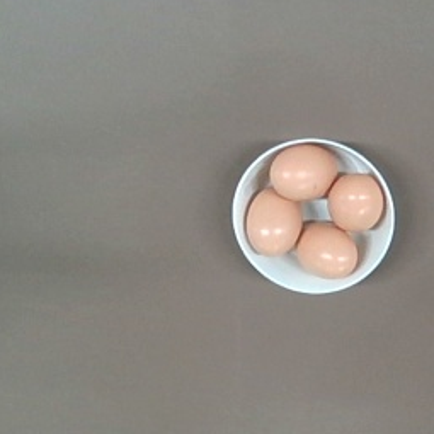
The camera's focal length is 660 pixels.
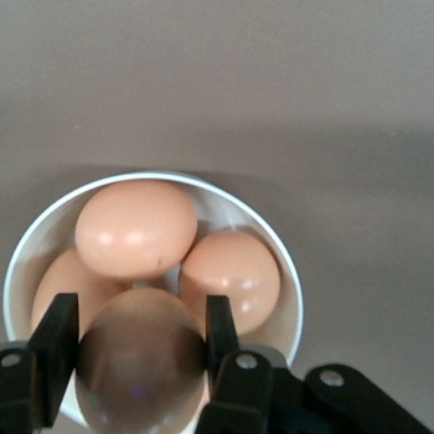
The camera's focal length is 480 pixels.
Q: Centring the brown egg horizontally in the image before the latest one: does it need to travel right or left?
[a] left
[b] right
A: a
